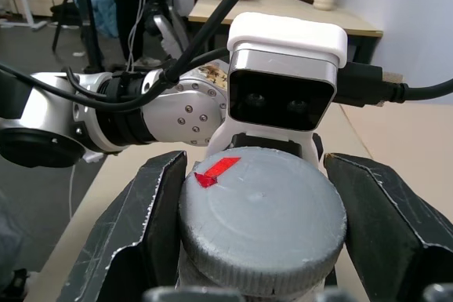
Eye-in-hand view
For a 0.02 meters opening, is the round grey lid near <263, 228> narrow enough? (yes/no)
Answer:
No.
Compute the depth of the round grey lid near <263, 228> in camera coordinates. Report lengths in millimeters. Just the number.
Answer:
76
